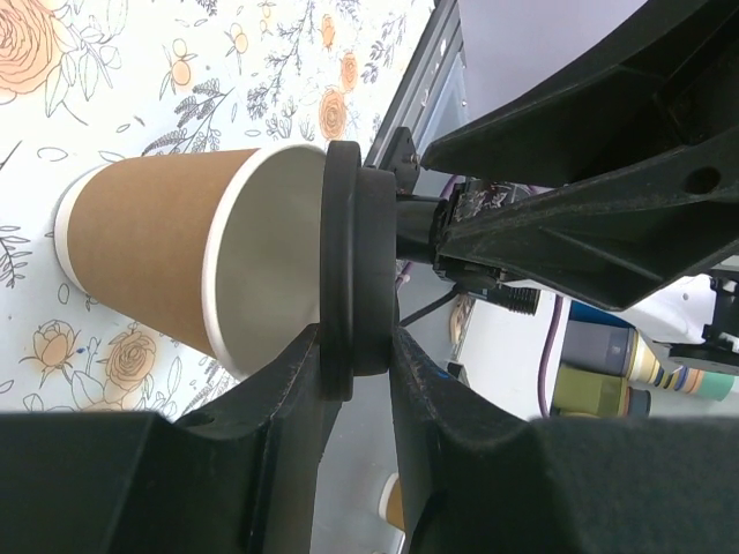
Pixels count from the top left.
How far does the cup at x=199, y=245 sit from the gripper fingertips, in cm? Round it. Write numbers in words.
Six centimetres

